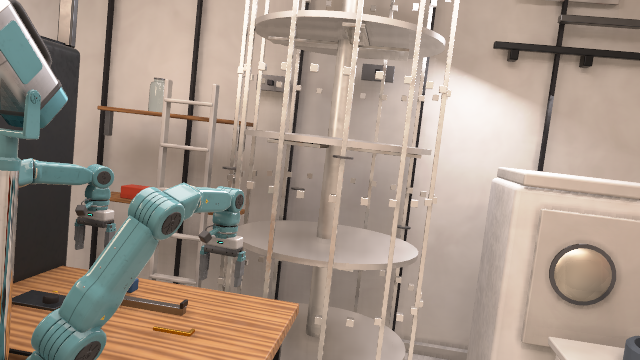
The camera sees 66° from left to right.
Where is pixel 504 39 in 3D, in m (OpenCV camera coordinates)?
(1.351, -1.029, 3.632)

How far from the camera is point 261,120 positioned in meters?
3.944

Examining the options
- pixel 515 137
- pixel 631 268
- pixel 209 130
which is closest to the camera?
pixel 631 268

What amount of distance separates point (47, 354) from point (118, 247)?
0.250 m

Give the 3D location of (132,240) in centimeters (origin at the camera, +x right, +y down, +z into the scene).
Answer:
(-39.8, 12.9, 105.4)

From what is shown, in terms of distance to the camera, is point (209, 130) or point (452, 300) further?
point (452, 300)

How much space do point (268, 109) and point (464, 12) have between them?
1.645 metres

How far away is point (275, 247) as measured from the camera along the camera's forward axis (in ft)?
8.546

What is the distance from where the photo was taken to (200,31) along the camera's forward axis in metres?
3.967

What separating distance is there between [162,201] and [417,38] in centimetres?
168.9

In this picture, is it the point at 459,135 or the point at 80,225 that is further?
the point at 459,135

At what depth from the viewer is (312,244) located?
2748 millimetres

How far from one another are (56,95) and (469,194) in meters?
3.156

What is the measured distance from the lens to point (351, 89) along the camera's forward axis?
2.303 m

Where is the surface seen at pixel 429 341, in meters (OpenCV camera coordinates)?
(0.854, 1.260, 3.870)

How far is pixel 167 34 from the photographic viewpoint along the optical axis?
157.86 inches

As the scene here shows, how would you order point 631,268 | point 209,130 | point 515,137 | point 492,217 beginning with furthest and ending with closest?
point 515,137
point 209,130
point 492,217
point 631,268

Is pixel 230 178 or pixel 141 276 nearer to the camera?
pixel 230 178

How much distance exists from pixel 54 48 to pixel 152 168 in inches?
85.10

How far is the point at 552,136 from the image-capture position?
3.630 m

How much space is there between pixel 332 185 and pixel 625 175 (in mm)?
2236

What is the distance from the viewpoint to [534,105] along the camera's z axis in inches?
143.06

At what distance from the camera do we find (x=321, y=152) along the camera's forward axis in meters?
3.891
